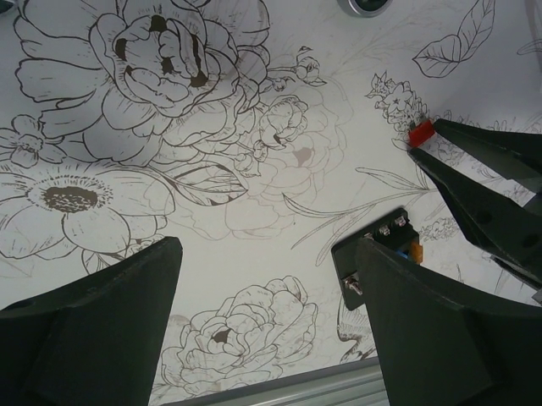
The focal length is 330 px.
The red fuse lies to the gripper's right.
